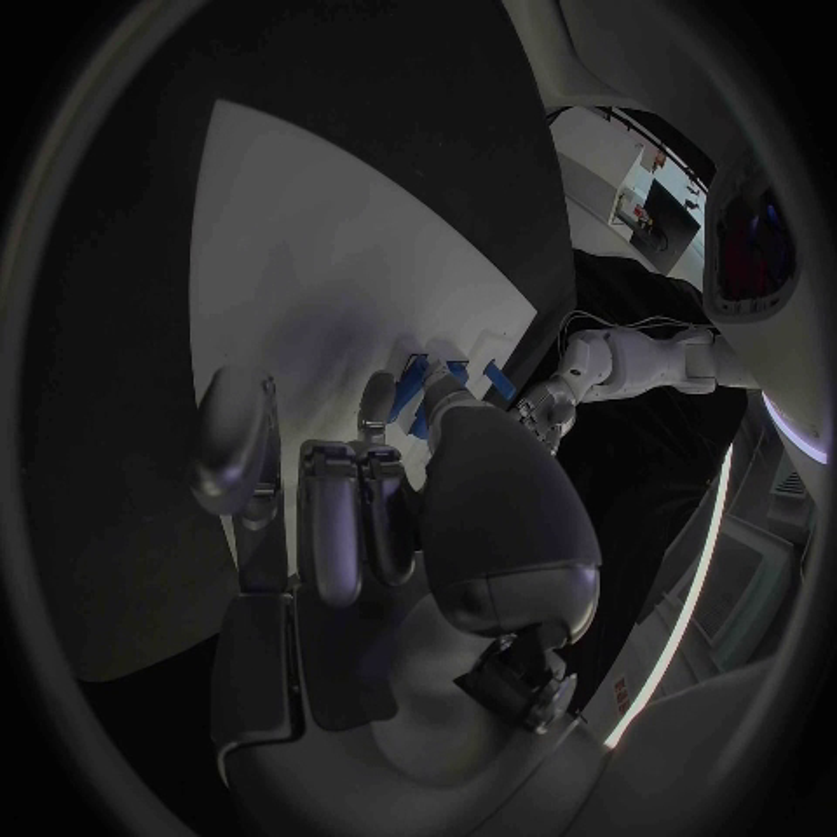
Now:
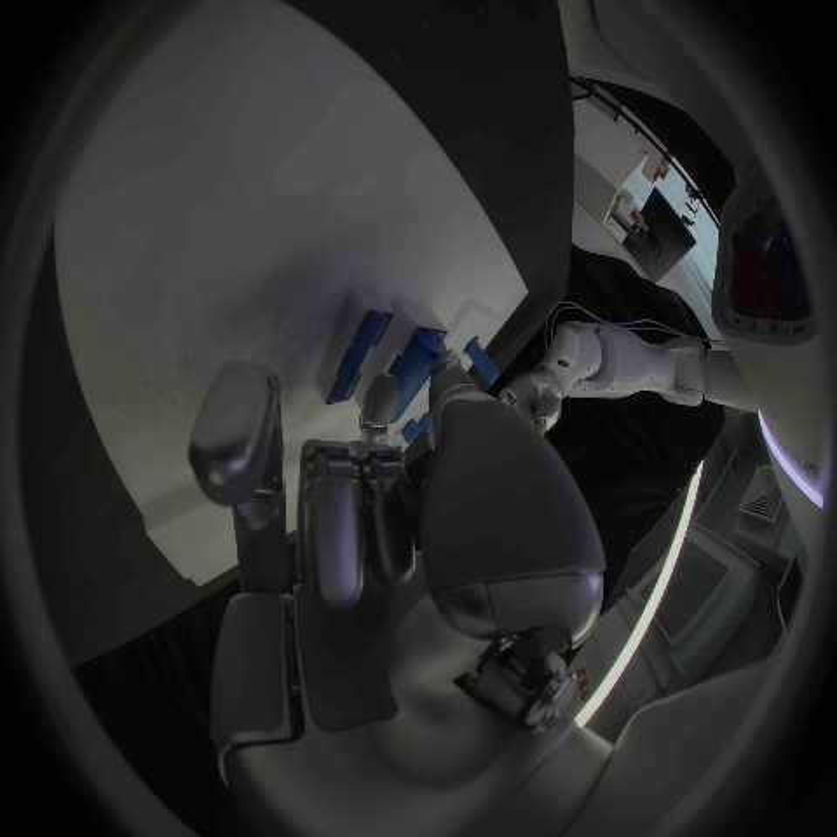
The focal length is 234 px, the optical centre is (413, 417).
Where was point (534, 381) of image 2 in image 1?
[550, 390]
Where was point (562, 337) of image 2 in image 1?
[574, 347]
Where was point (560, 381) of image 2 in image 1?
[574, 388]
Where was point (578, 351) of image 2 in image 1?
[589, 360]
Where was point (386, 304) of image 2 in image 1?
[422, 346]
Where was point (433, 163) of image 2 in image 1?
[444, 233]
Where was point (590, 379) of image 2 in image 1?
[602, 384]
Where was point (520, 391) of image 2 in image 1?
[536, 400]
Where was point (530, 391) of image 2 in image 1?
[546, 400]
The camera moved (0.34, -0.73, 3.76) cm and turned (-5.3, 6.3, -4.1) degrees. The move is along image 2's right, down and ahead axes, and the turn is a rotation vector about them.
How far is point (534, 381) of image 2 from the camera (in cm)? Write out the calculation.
In image 1: (550, 390)
Lens distortion: too large to triangulate
Estimated depth ≈ 35.6 cm
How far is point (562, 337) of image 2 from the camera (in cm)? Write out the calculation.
In image 1: (574, 347)
Lens distortion: too large to triangulate
Estimated depth ≈ 33.7 cm
